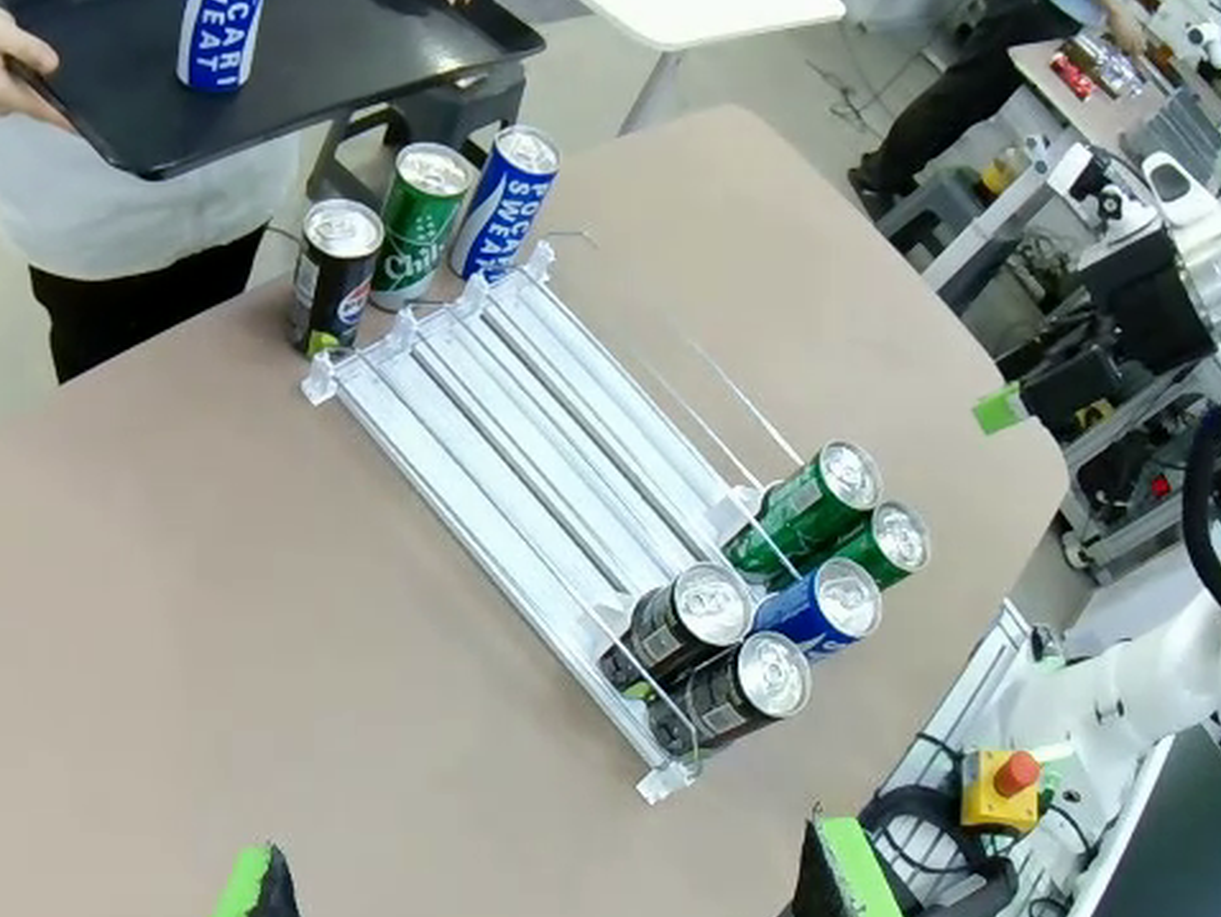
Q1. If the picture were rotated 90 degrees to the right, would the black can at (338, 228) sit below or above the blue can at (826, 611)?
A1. Above.

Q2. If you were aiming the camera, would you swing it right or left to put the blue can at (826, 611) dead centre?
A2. Right.

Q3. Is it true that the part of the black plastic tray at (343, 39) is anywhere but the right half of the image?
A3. Yes.

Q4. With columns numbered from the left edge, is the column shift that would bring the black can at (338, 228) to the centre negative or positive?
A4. Positive.

